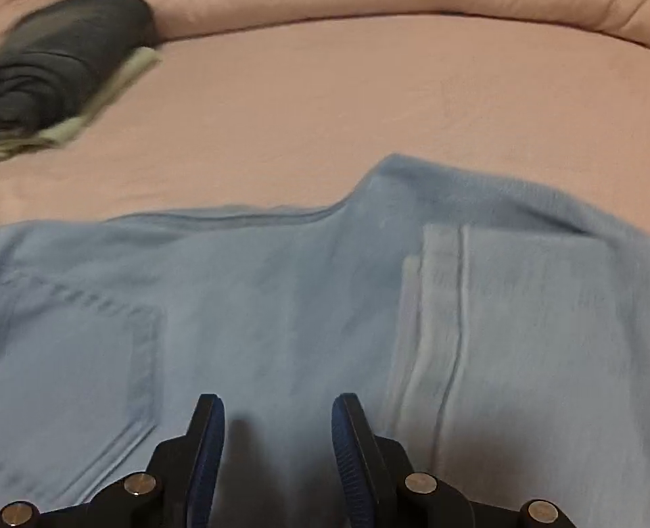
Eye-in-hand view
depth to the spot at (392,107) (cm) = 26.7
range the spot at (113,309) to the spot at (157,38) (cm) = 46.8
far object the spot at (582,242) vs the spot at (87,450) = spot at (582,242)
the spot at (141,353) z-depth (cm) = 14.5
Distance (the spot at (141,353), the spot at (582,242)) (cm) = 18.1
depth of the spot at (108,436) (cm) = 12.9
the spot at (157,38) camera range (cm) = 46.5
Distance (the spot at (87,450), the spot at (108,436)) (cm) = 1.1
